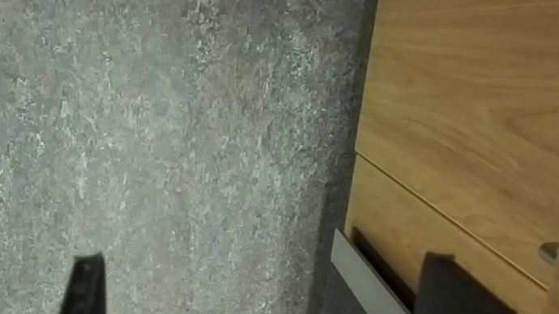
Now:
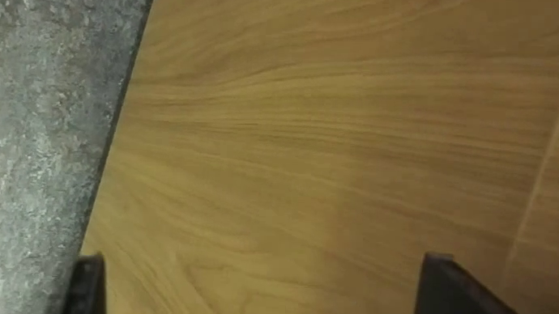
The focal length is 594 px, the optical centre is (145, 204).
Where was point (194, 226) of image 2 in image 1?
[508, 79]
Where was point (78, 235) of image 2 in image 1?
[345, 122]
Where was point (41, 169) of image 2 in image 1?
[301, 65]
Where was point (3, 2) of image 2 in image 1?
out of view
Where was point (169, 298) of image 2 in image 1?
[488, 153]
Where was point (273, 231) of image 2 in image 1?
out of view
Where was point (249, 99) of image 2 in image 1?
out of view
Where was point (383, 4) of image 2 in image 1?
out of view
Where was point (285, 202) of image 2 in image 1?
out of view
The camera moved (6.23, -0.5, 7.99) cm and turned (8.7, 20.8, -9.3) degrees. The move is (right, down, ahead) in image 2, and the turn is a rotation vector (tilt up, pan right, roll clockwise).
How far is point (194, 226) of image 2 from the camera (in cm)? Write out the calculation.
In image 1: (508, 79)
Lens distortion: small
Without the rotation = (508, 79) rotated by (-8.7, -20.8, 9.3) degrees = (260, 217)
Disparity in x = 260 - 194 = 66 px
Pixels from centre = 260 - 145 = 115 px
Depth = (focal length * move right - pixels from centre * move ahead) / disparity = (594 * 6.23 - 115 * 7.99) / 66 = (3700.62 - 918.85) / 66 = 2781.77 / 66 = 42.1 cm
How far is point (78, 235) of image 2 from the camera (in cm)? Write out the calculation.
In image 1: (345, 122)
Lens distortion: small
Without the rotation = (345, 122) rotated by (-8.7, -20.8, 9.3) degrees = (125, 230)
Disparity in x = 125 - 78 = 47 px
Pixels from centre = 125 - 145 = -20 px
Depth = (focal length * move right - pixels from centre * move ahead) / disparity = (594 * 6.23 - (-20) * 7.99) / 47 = (3700.62 - (-159.8)) / 47 = 3860.42 / 47 = 82.1 cm
